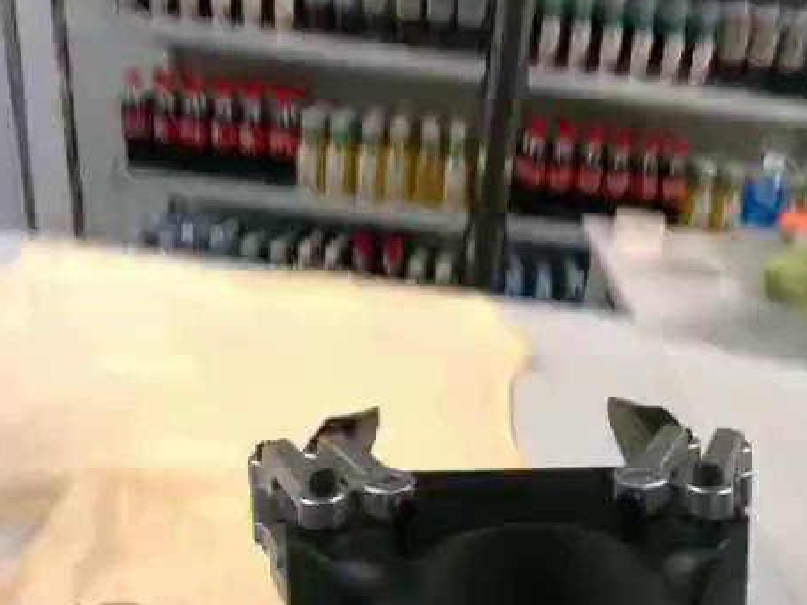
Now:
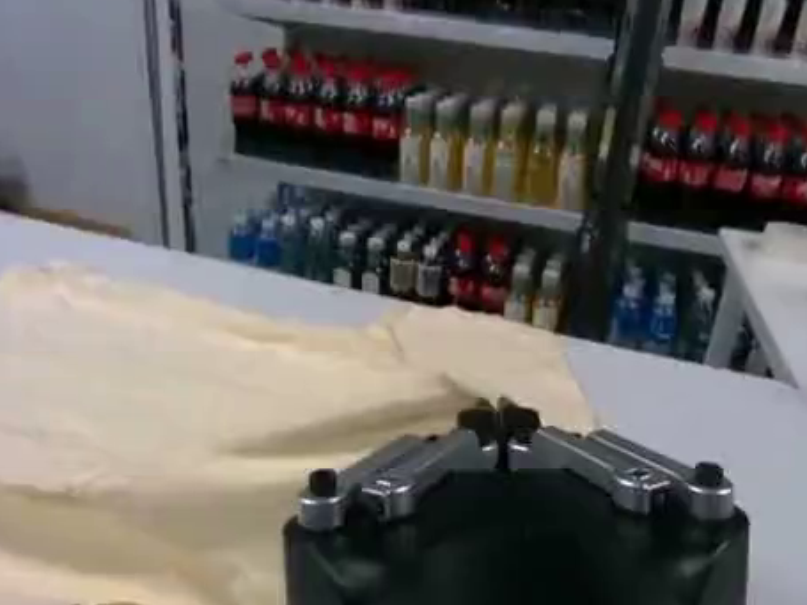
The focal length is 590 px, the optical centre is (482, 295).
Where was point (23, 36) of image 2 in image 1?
out of view
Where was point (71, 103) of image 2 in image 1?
out of view
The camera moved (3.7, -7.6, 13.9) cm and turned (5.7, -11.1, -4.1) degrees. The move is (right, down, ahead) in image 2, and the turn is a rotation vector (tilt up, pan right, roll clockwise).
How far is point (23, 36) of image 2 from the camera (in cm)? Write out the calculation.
Same point in image 1: out of view, so can't triangulate
Depth by eye ≈ 210.9 cm
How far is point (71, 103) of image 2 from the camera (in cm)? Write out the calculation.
Same point in image 1: out of view, so can't triangulate
Depth by eye ≈ 215.7 cm
